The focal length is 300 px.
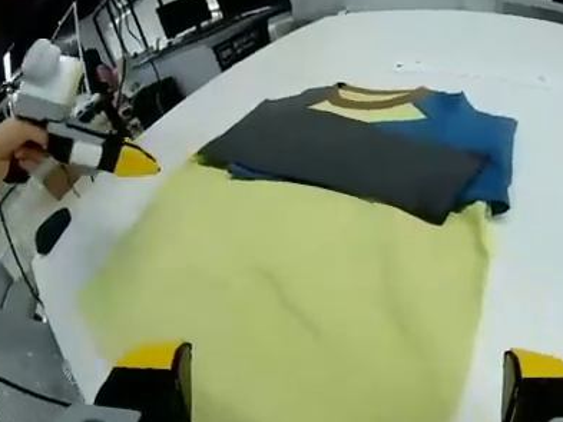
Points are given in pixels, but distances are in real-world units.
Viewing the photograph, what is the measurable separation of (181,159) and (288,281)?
294mm

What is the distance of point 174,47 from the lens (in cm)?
217.8

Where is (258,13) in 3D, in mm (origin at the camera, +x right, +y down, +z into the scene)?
(-258, -1573, 2053)

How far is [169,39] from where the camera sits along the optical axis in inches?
94.44

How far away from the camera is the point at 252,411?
6.00 inches

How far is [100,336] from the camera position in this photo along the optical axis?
240 mm

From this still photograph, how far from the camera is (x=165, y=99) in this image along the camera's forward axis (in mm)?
2276

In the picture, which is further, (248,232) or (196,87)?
(196,87)

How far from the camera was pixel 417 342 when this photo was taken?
5.76 inches

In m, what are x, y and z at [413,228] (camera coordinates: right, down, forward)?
(0.093, 0.012, 0.200)

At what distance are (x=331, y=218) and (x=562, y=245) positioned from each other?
0.181 metres

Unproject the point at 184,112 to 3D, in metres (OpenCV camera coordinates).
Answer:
(-0.213, -0.206, 0.596)

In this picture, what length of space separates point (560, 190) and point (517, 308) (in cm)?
12.3

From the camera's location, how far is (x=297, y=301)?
19.5 cm

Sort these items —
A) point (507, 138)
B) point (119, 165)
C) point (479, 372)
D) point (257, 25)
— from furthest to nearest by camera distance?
point (257, 25), point (119, 165), point (507, 138), point (479, 372)

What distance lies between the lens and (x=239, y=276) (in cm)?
22.7

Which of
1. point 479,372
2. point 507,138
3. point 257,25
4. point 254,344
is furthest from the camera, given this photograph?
point 257,25

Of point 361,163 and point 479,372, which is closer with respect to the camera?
point 479,372

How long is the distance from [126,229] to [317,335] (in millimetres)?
287

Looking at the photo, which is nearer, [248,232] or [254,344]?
[254,344]

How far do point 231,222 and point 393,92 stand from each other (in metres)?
0.264

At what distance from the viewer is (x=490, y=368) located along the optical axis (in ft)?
0.391

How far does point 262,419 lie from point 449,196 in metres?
0.201
